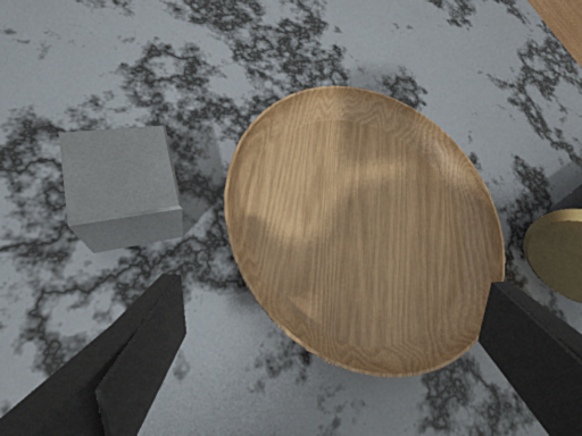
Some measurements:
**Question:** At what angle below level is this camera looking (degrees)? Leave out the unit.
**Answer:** 63

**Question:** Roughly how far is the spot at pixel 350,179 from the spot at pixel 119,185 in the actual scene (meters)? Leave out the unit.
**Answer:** 0.105

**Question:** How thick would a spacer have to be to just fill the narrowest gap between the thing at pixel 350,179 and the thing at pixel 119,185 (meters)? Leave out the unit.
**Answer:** 0.016

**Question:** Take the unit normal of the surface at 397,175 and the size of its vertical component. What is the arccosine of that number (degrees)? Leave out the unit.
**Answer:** 0

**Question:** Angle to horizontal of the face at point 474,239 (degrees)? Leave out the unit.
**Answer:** 38

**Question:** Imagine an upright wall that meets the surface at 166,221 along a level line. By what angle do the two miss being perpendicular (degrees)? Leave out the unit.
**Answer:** 90

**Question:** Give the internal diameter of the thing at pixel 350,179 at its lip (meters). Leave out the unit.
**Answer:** 0.134

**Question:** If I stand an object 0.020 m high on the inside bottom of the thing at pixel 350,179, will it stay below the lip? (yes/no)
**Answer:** No

